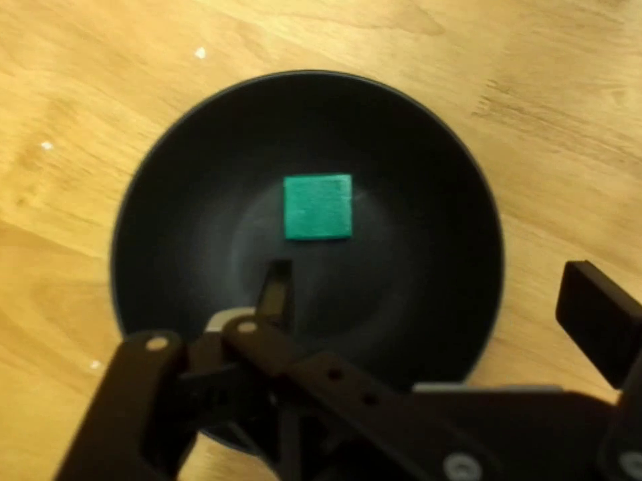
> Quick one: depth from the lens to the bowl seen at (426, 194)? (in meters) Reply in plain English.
0.251 m, roughly.
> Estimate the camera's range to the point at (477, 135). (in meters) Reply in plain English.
About 0.270 m.
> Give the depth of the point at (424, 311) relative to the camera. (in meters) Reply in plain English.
0.257 m.
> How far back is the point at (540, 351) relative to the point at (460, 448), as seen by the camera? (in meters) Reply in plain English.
About 0.200 m.
